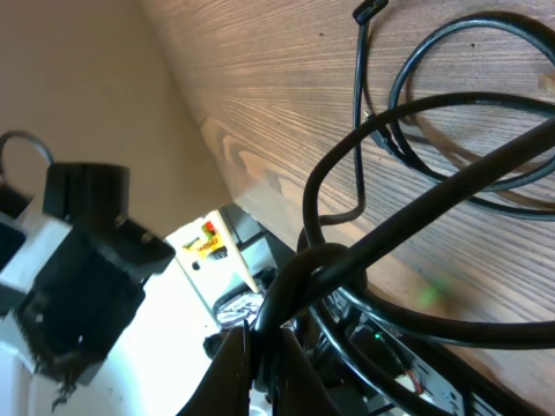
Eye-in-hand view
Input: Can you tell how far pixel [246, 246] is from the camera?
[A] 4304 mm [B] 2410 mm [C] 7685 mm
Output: [B]
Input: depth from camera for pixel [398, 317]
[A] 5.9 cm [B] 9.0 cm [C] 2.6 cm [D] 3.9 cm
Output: [B]
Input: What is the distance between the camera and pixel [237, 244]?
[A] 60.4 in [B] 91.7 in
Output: [B]
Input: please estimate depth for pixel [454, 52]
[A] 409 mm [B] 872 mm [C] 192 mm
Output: [C]
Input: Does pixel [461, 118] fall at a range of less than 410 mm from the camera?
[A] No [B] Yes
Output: [B]
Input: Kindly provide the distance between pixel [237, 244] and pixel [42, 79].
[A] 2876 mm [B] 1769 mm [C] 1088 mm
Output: [B]
